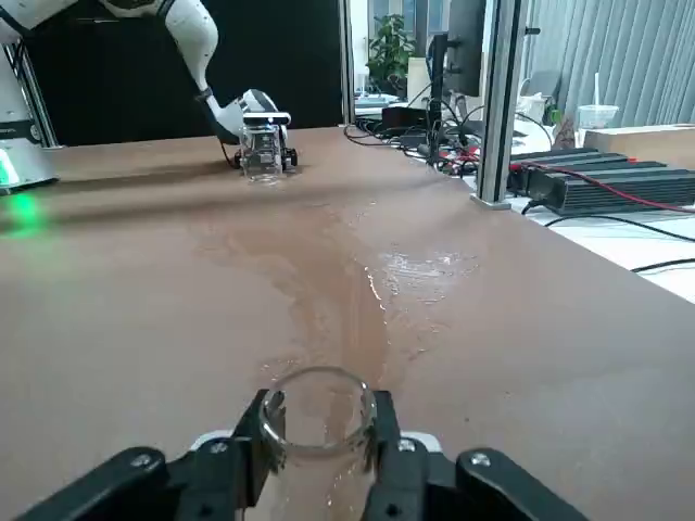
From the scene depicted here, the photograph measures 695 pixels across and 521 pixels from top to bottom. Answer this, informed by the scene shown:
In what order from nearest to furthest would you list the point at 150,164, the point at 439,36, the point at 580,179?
the point at 580,179 → the point at 150,164 → the point at 439,36

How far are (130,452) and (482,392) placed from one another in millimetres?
283

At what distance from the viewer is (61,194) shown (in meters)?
0.952

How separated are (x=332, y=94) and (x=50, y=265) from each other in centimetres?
141.4

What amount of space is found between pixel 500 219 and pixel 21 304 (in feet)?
2.206

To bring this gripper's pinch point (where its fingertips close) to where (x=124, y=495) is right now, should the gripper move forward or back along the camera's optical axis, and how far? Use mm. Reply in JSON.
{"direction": "back", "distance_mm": 62}

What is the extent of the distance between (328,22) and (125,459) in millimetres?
1830

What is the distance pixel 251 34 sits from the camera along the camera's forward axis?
158.3cm

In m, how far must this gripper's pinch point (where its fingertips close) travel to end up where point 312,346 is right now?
0.241

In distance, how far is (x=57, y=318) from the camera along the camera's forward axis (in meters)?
0.456

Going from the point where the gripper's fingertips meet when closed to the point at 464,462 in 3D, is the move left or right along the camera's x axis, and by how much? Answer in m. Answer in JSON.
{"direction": "right", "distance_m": 0.037}

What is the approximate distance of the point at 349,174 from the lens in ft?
3.348

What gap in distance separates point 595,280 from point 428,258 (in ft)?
0.651

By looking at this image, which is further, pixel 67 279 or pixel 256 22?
pixel 256 22

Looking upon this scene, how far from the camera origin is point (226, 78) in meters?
1.629

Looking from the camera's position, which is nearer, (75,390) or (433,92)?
(75,390)

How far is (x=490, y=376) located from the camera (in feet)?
1.139

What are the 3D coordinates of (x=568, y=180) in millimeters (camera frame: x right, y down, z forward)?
(374, -139, 712)

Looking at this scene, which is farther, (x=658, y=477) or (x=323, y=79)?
(x=323, y=79)

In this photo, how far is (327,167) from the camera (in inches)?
43.06

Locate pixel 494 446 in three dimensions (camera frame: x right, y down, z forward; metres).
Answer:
(0.099, 0.125, 0.283)

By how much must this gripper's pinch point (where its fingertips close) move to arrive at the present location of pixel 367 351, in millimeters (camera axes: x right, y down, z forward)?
(26, 27, 230)

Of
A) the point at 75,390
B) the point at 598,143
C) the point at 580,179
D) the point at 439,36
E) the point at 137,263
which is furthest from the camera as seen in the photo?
the point at 439,36

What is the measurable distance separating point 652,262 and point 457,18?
1258 mm

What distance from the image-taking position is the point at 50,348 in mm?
406

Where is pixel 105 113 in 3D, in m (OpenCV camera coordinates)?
(-0.928, -0.569, 1.592)

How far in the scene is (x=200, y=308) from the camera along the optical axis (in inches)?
18.29
